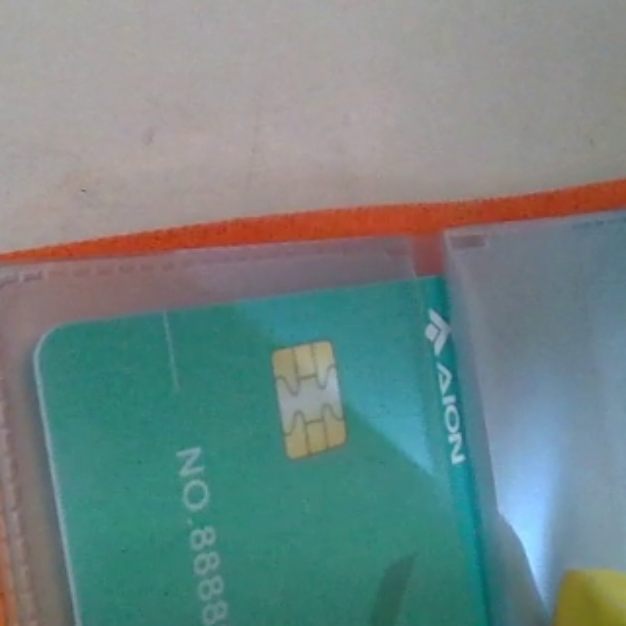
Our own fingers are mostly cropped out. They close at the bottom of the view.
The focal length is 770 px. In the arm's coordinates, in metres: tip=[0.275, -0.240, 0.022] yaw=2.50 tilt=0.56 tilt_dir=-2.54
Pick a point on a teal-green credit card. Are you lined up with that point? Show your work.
Teal-green credit card: at (259, 458)
Going straight down, the gripper lands at: (283, 611)
Gap right in the image: about -0.005 m
Gap up in the image: about 0.020 m
Image right, in the arm's axes = (cos(yaw), sin(yaw)) = (cos(2.50), sin(2.50)) = (-0.801, 0.598)
Image up, in the arm's axes = (-sin(yaw), cos(yaw)) = (-0.598, -0.801)
Move = gap right * image right + gap up * image up = -0.005 * (-0.801, 0.598) + 0.020 * (-0.598, -0.801) = (-0.008, -0.019) m
Goal = tip + move = (0.275, -0.240) + (-0.008, -0.019) = (0.267, -0.259) m
Length of the move = sqrt((-0.008)^2 + (-0.019)^2) = 0.021 m
Lined up (within 0.02 m)? 0.021 >= 0.02, so no
